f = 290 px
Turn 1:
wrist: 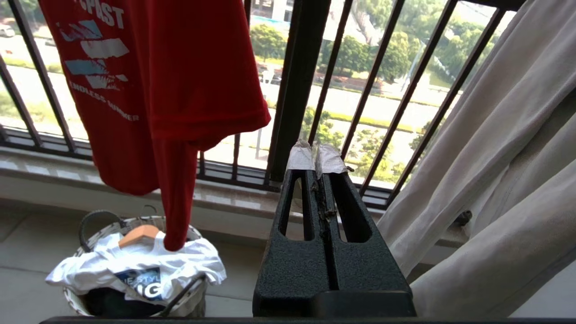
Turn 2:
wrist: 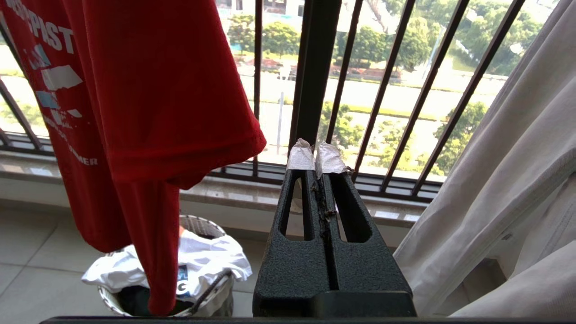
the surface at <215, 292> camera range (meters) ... 0.772
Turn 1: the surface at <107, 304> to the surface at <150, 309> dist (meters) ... 0.120
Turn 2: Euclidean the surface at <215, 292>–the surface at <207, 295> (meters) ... 0.024
